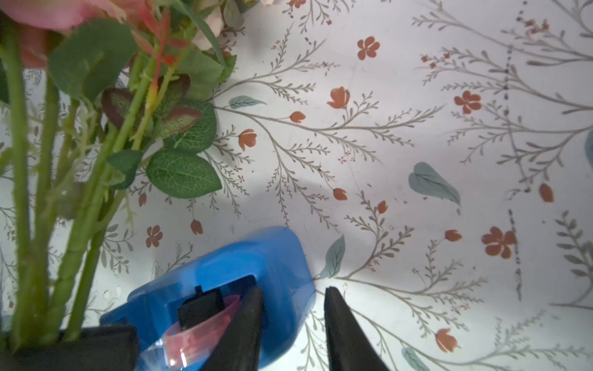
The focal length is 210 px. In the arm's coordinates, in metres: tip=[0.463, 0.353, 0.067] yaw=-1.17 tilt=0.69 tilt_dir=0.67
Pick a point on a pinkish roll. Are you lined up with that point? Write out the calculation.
Pinkish roll: at (199, 333)
Where the gripper would land if it went straight down: (298, 295)
Gap right in the picture ≈ -0.034 m
Gap up in the picture ≈ -0.007 m
Picture right, in the arm's axes = (cos(yaw), sin(yaw)) = (cos(-1.17), sin(-1.17)) = (0.390, -0.921)
Picture up, in the arm's axes = (-sin(yaw), cos(yaw)) = (0.921, 0.390)
Move = gap right × picture right + gap up × picture up = -0.034 × (0.390, -0.921) + (-0.007) × (0.921, 0.390) = (-0.020, 0.029) m
Goal = tip + move = (0.463, 0.353) + (-0.020, 0.029) = (0.443, 0.382) m
Length of the move = √((-0.020)² + 0.029²) = 0.035 m
Lined up (within 0.02 m)? 0.035 ≥ 0.02, so no
